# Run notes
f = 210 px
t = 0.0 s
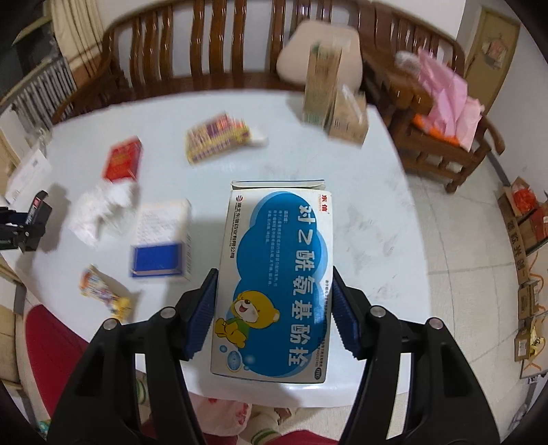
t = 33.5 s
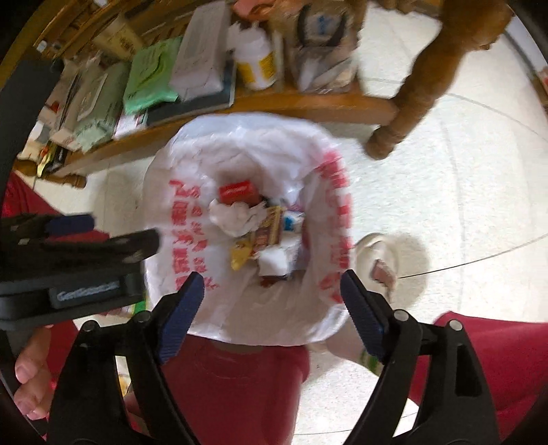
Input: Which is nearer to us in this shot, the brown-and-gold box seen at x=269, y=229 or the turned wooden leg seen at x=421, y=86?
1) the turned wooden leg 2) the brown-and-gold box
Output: 1
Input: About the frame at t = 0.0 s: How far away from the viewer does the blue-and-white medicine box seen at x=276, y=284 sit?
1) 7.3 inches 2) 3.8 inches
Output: 2
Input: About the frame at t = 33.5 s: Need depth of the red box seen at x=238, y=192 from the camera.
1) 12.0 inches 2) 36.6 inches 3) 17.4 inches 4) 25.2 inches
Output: 1
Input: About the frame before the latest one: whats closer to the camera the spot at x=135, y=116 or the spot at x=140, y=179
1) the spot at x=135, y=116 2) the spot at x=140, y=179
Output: 2
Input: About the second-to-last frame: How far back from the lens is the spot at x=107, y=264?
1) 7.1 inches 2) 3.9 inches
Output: 1
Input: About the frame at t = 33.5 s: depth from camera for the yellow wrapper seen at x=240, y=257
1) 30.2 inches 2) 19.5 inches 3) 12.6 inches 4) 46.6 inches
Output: 3
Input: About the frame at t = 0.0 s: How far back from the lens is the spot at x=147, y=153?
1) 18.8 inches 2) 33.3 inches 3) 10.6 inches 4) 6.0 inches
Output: 3
